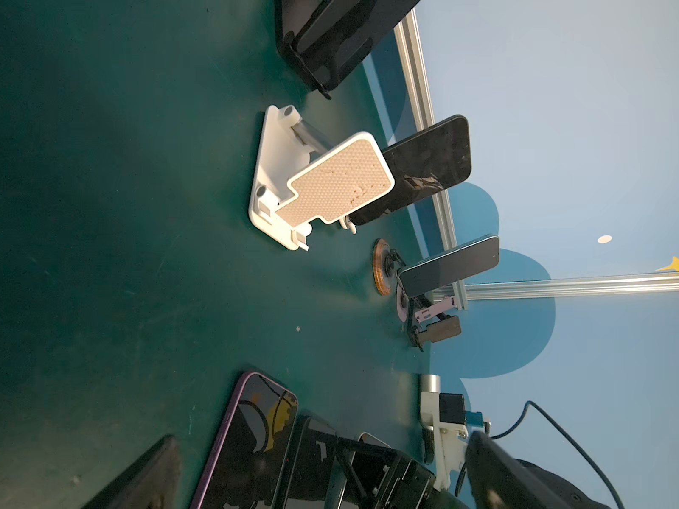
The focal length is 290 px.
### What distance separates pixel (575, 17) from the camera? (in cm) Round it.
45 centimeters

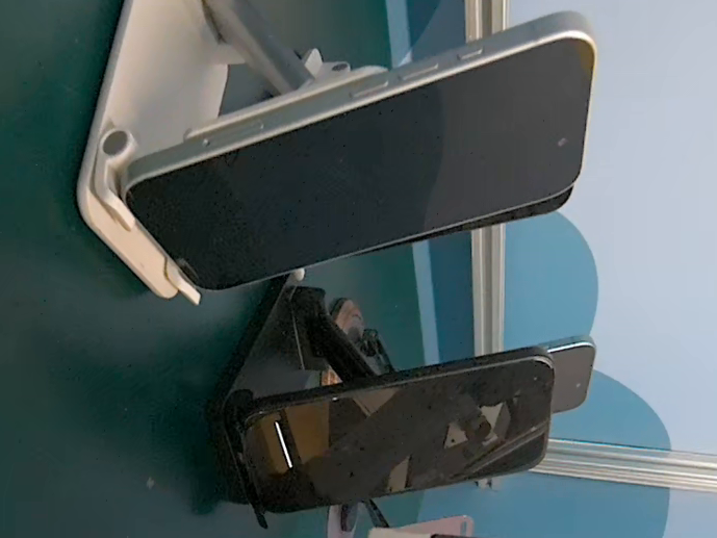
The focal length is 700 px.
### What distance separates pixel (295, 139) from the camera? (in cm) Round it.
22 centimeters

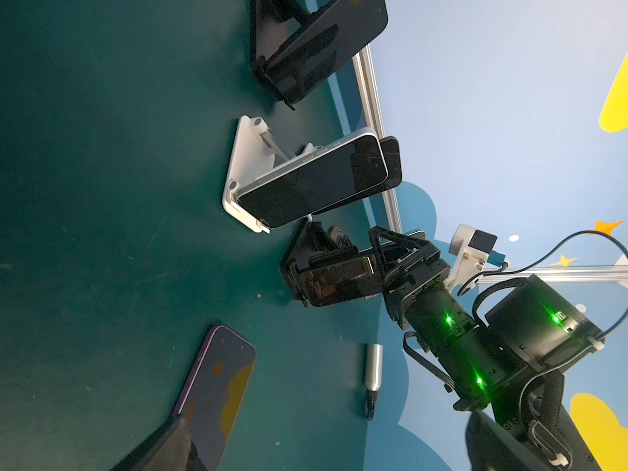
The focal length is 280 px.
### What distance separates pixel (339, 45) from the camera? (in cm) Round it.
34 centimeters

